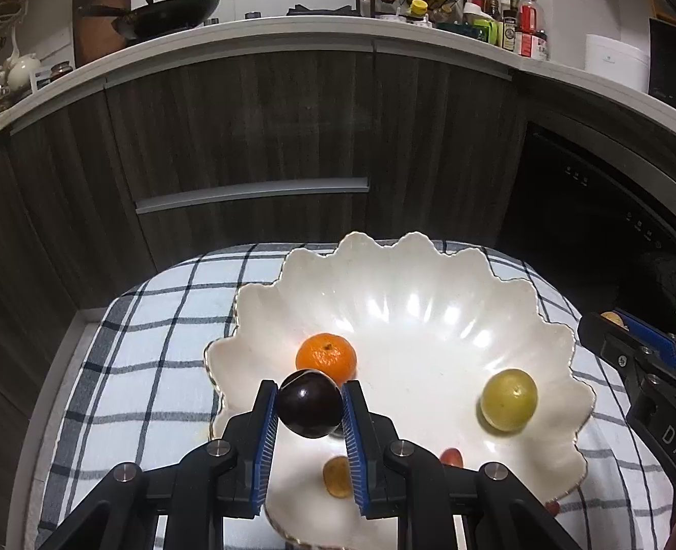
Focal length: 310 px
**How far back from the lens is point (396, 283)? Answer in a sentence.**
Measured from the camera, point (396, 283) is 30.3 centimetres away.

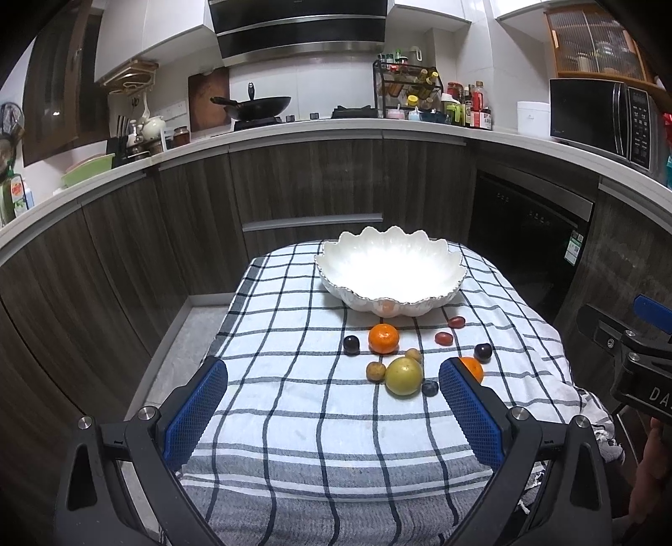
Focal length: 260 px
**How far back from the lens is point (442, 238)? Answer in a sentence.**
Measured from the camera, point (442, 238) is 107.4 centimetres away.

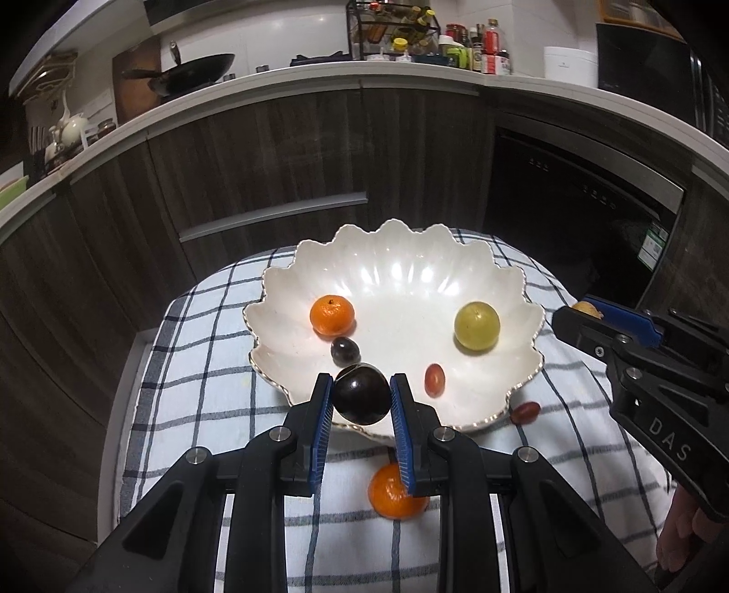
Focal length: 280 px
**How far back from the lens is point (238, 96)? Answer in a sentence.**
Measured from the camera, point (238, 96) is 49.2 centimetres away.

